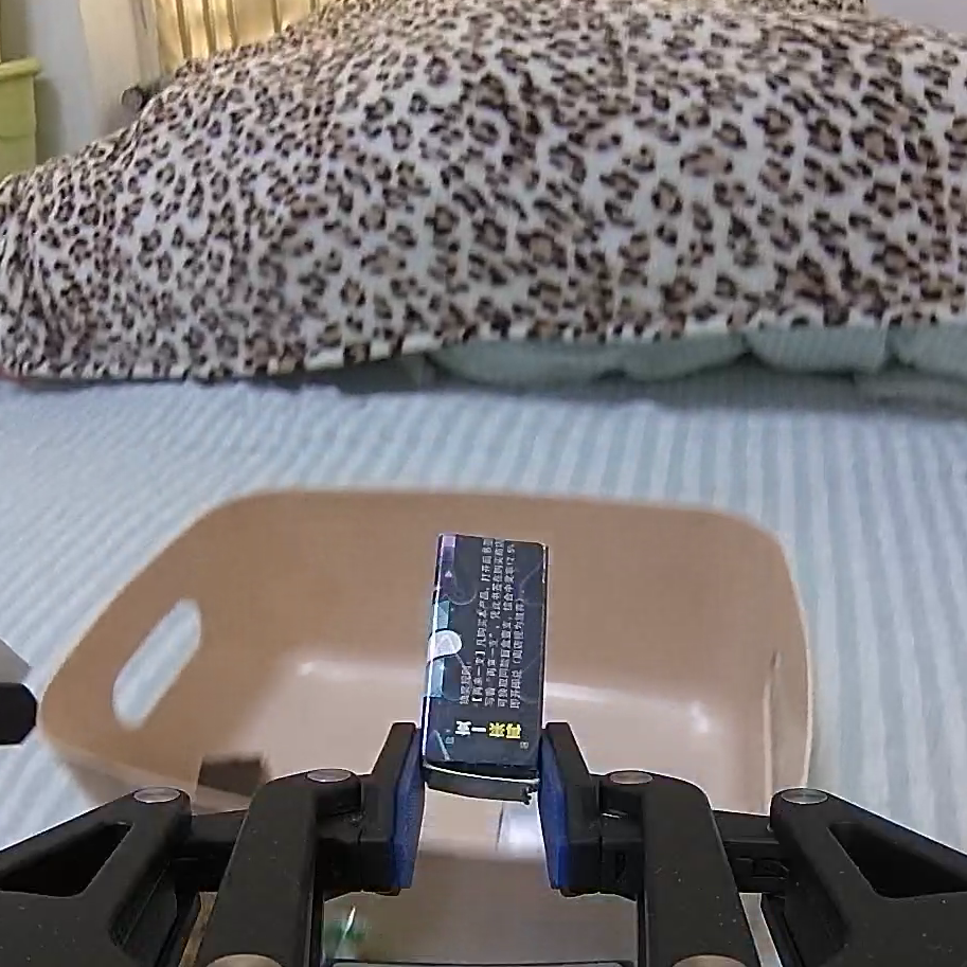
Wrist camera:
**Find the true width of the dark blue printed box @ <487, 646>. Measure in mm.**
20 millimetres

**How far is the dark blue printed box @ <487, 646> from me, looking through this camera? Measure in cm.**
13.5 centimetres

